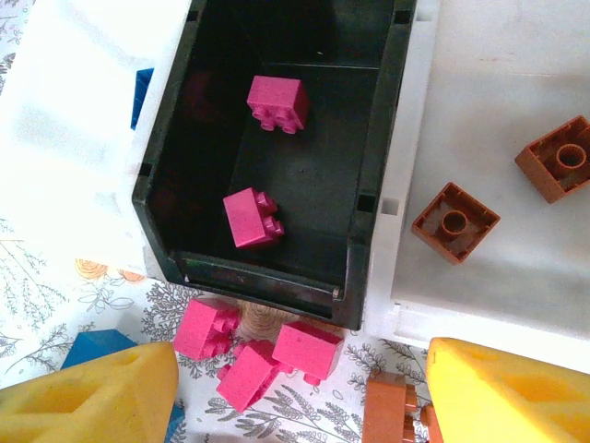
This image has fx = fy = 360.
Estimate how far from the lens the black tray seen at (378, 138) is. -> From the viewpoint of this photo, the black tray seen at (378, 138) is 15.5 centimetres away.
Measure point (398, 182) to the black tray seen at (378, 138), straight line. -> The estimated distance from the black tray seen at (378, 138) to point (398, 182) is 2.2 centimetres.
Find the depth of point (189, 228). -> Point (189, 228) is at a depth of 21.6 centimetres.
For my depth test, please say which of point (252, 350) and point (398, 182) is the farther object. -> Seen from the camera, of point (252, 350) and point (398, 182) the further one is point (252, 350).
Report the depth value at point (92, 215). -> Looking through the camera, point (92, 215) is about 28.5 centimetres away.
